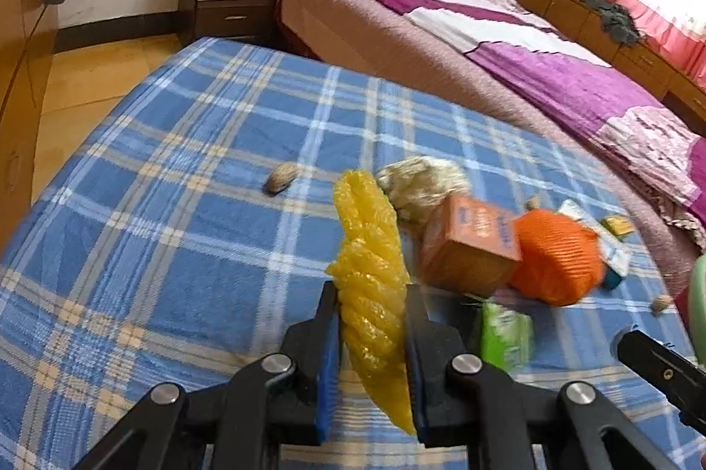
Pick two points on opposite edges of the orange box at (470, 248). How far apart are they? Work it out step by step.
True span ≈ 5.9 cm
Edge pixels: (458, 292), (484, 202)
Span in the image = √((484 − 458)² + (292 − 202)²) = 94 px
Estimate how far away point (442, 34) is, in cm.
104.3
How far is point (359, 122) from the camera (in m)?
0.343
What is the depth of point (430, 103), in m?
0.425
